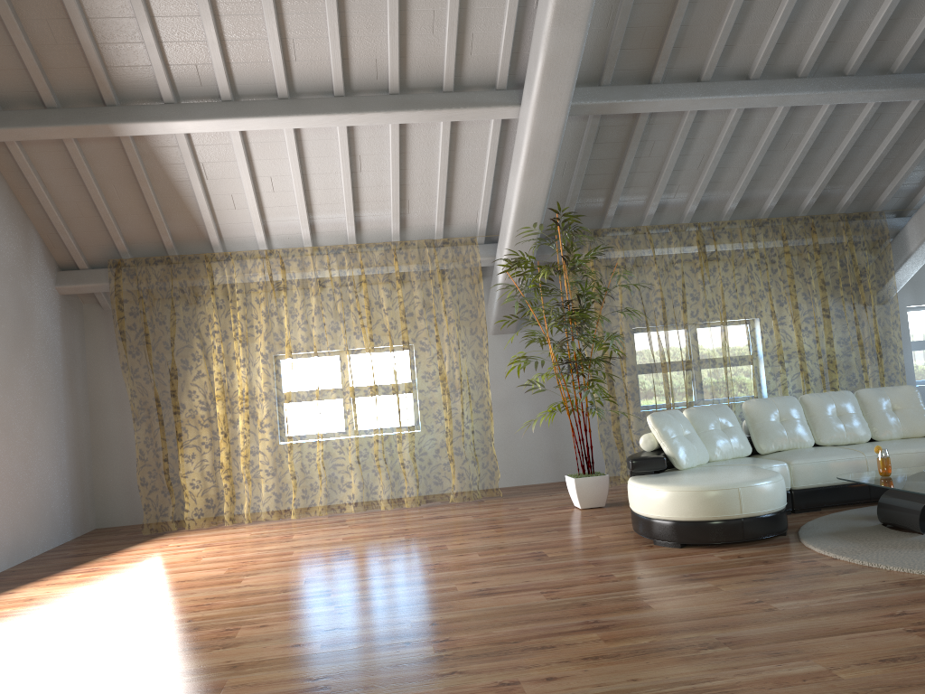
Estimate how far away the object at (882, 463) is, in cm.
489.2
